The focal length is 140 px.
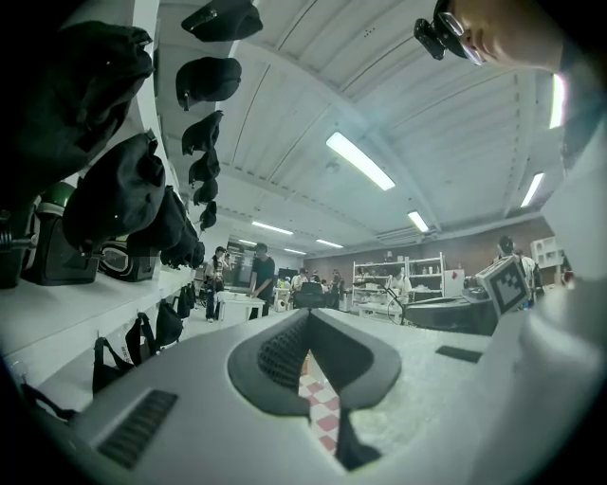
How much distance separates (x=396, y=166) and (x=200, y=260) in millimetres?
2511

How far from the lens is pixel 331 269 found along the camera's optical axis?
17.386 feet

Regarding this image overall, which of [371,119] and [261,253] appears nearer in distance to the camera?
[371,119]

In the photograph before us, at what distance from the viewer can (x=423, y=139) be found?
1.267 m

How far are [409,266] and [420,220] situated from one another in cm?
170.5

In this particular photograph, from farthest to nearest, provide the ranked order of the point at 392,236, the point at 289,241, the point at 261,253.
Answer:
the point at 289,241
the point at 392,236
the point at 261,253

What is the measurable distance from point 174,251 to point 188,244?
0.227ft

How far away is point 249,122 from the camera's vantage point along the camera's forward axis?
142.5 cm

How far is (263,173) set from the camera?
2.397 meters

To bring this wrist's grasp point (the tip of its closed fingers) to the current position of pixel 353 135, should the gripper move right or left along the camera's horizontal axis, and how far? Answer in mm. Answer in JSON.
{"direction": "right", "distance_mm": 593}

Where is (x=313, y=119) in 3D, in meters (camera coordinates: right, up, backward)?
(0.102, 1.378, -1.372)

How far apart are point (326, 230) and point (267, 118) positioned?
3620 millimetres

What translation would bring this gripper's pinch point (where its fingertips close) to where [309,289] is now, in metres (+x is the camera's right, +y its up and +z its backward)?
(0.064, -0.667, -1.852)

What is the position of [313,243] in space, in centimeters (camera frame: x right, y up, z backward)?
(31.4, -18.4, -505.0)

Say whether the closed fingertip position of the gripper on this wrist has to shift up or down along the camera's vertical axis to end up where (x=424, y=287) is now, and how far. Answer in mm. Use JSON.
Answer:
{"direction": "down", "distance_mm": 1256}

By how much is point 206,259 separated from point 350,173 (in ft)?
14.790

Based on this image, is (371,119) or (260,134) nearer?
(371,119)

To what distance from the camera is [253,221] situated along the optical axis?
3788 mm

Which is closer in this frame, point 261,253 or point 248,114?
point 248,114

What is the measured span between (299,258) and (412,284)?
12.039 ft

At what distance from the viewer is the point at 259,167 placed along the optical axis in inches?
87.79

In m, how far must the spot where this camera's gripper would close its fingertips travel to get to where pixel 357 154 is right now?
1.707

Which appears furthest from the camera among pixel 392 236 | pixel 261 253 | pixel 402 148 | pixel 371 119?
pixel 392 236

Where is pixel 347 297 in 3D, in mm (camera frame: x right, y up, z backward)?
(1587, -2193, -4947)

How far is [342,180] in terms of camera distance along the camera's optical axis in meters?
2.369

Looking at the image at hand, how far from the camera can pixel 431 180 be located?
6.114 feet

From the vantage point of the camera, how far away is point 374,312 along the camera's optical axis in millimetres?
2495
